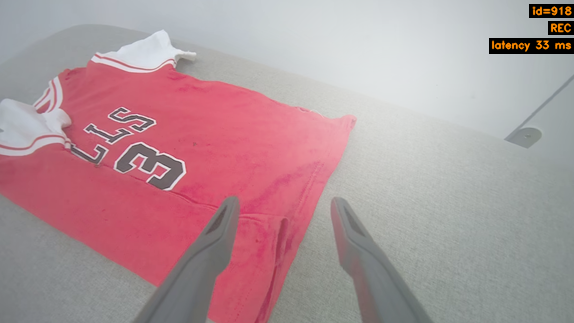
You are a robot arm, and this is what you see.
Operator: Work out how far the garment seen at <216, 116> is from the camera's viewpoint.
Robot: 29.2 cm
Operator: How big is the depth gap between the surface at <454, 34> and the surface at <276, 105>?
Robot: 6.3 cm
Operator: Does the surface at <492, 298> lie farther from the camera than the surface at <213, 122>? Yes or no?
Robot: no
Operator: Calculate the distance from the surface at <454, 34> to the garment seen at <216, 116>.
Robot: 38.6 cm
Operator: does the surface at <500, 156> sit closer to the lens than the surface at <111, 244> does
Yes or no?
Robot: no
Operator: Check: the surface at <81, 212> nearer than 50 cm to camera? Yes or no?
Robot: yes
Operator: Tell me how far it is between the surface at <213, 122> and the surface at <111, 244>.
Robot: 16.4 cm
